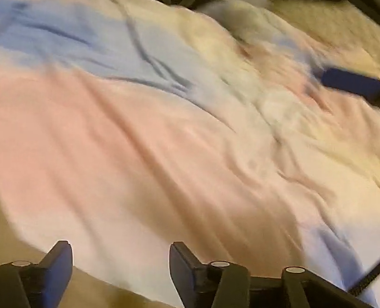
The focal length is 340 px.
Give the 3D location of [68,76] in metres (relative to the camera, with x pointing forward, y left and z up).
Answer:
(0.381, 0.142, 0.094)

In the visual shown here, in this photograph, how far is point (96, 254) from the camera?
0.221m

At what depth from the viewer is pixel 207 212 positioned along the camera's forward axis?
0.960 ft

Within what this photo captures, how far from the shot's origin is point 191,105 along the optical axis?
46.1 cm

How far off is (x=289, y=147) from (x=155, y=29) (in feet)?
1.021

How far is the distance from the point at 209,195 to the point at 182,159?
0.177ft

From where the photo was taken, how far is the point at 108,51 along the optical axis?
0.481 metres

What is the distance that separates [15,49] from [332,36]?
49.31 inches

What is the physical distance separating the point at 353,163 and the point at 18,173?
0.517 metres

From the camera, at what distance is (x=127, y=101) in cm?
38.8

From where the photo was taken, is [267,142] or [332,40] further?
[332,40]

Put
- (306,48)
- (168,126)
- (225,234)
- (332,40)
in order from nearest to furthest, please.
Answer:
(225,234)
(168,126)
(306,48)
(332,40)

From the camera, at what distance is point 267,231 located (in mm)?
296

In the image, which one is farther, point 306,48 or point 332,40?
point 332,40

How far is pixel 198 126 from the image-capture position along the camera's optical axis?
1.360 ft

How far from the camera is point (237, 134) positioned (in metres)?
0.462

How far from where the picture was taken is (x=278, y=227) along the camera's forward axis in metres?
0.306

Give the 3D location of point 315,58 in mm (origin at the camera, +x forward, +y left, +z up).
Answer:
(902, -365, 268)

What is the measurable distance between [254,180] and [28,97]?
25.7cm

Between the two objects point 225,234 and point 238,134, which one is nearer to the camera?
point 225,234

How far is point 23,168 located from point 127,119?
0.439 feet

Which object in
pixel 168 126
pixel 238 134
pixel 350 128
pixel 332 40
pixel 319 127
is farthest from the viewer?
pixel 332 40

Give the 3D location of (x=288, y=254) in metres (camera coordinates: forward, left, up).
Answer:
(0.283, -0.089, -0.086)
